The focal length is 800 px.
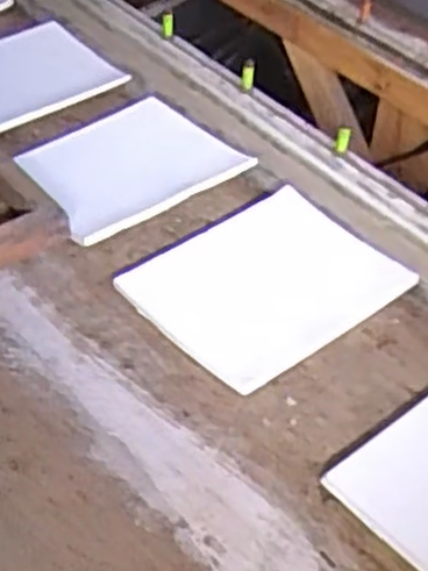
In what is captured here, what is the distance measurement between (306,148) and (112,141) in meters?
0.253

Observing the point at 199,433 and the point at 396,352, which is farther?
the point at 396,352

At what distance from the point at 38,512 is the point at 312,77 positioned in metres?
1.070

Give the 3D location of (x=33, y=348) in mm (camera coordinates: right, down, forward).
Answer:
(-191, 67, 835)

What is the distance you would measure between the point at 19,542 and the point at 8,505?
0.129 ft

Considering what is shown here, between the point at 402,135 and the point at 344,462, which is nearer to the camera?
the point at 344,462

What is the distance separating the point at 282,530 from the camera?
69.9cm

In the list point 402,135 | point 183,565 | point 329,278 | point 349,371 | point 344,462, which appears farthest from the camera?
point 402,135

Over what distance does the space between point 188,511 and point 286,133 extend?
566 mm

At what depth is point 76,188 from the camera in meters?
0.996

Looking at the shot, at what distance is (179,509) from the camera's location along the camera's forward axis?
2.320 feet

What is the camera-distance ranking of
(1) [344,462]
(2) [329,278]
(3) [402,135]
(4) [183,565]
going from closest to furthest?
1. (4) [183,565]
2. (1) [344,462]
3. (2) [329,278]
4. (3) [402,135]

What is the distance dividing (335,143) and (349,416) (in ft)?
1.303

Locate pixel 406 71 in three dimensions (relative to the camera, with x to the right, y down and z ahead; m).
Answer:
(0.302, -0.332, 1.326)

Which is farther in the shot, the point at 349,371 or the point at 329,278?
the point at 329,278

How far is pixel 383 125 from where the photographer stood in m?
1.423

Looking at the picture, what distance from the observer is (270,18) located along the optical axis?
4.891 feet

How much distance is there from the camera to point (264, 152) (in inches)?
43.13

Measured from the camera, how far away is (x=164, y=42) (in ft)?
3.935

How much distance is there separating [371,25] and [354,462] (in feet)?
2.940

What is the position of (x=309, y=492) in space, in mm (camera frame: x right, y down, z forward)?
(89, 193, 728)

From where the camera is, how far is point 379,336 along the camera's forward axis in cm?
86.5

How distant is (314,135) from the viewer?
3.489ft
